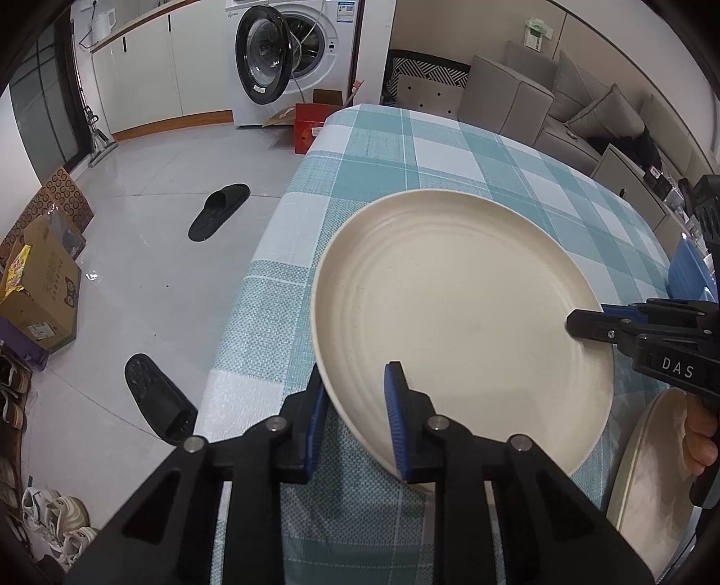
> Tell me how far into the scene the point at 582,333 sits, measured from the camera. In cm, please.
Estimated at 14.0 centimetres.
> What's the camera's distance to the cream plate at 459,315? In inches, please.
Estimated at 6.0 inches.
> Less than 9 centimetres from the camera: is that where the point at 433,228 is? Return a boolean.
false
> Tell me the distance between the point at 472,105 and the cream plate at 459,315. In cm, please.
Estimated: 162.8 centimetres.
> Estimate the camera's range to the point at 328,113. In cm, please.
Depth: 86.9 centimetres.
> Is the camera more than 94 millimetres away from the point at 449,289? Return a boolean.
true
